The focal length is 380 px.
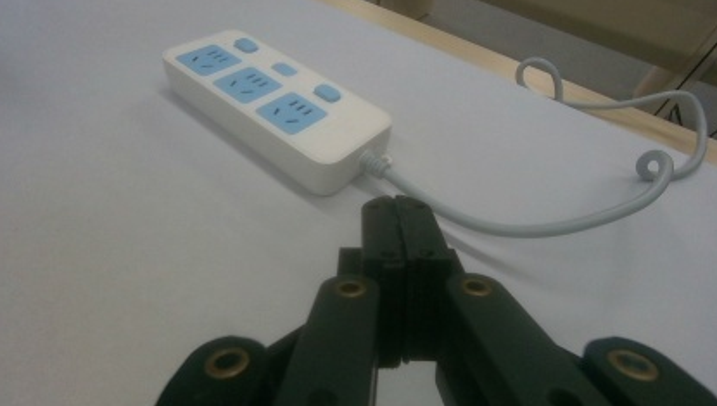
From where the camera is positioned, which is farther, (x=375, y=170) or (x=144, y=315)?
(x=375, y=170)

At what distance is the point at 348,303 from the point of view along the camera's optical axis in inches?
2.70

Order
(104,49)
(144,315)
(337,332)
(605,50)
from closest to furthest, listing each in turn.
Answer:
(337,332) < (144,315) < (104,49) < (605,50)

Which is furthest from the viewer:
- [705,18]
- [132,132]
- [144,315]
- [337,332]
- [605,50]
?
[605,50]

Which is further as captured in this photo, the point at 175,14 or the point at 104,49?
the point at 175,14

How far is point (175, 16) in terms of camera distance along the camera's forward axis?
0.366m

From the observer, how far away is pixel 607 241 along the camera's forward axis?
0.242 metres

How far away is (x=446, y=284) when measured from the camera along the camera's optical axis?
7.4 centimetres

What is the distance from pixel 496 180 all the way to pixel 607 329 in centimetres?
11.3

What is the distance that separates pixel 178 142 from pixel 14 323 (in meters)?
0.131

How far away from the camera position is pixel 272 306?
185 mm

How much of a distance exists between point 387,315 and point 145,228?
0.569 feet

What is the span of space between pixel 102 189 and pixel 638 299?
1.041 ft

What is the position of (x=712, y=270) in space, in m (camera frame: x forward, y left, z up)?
(0.238, -0.226, -0.043)

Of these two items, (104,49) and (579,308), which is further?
(104,49)

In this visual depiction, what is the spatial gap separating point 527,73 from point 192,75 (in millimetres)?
356

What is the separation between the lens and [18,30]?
1.030 ft

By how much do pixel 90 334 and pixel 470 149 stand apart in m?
0.257

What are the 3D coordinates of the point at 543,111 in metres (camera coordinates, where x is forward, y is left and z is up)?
(0.337, -0.167, 0.083)

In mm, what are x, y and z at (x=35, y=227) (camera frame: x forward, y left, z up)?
(196, 170, -13)

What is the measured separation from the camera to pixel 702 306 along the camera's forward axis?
0.218 metres

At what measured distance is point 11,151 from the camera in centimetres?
22.7

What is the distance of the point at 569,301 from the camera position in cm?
20.9
